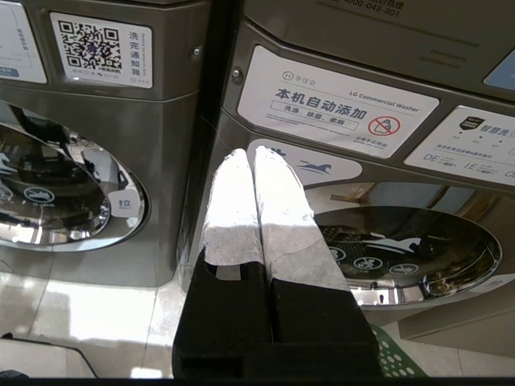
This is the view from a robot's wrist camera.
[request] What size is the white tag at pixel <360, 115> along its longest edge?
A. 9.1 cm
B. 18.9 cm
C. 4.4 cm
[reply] B
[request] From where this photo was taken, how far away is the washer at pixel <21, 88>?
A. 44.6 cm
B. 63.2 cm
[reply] A
